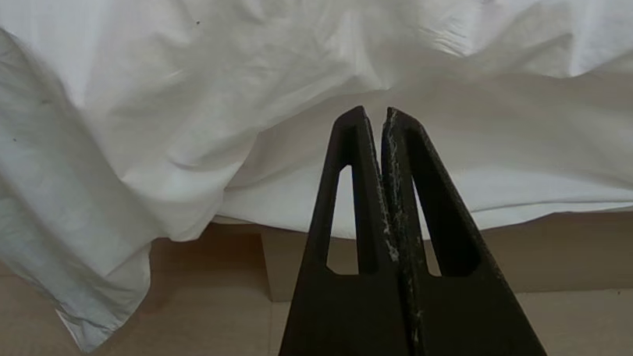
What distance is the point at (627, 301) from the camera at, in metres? approx. 0.826 m
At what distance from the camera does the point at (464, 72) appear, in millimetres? approx. 360 mm
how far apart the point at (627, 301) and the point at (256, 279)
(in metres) approx. 0.617 m
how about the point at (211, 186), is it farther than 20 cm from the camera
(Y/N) Y
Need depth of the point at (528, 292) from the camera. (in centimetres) approx. 83.4 cm
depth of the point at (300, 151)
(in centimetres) approx. 49.7 cm
